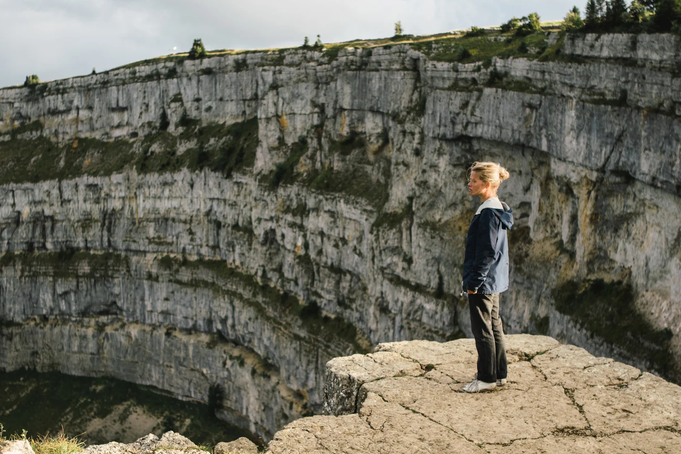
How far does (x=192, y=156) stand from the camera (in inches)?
2269

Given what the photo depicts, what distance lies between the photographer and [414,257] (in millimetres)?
35660

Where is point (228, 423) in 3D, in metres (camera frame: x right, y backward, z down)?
(-7.45, -49.44, 13.08)

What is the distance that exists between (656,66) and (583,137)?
383 centimetres

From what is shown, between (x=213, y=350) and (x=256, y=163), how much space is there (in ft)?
43.8

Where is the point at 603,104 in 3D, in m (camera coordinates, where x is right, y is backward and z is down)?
(8.70, -25.01, -4.07)

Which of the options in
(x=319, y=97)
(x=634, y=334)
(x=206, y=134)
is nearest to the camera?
(x=634, y=334)

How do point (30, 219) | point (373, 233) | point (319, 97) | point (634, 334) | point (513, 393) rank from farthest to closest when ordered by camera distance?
point (30, 219)
point (319, 97)
point (373, 233)
point (634, 334)
point (513, 393)

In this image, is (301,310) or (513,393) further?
(301,310)

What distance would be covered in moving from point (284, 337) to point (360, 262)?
7538 millimetres

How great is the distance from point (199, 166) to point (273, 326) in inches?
619

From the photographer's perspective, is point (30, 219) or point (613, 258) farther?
point (30, 219)

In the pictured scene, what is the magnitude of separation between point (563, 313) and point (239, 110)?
118ft

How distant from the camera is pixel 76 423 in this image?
178ft

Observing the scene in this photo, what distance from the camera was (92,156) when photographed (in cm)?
6669

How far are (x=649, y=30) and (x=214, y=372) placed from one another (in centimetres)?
3703

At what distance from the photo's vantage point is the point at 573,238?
2788 cm

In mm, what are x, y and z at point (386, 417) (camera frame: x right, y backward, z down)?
(541, -8786, 2253)

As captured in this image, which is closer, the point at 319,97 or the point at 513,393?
the point at 513,393

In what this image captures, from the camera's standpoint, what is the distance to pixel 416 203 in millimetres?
35820

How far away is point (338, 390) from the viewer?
1013 cm

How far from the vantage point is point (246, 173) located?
5212 cm

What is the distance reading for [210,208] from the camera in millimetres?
55507
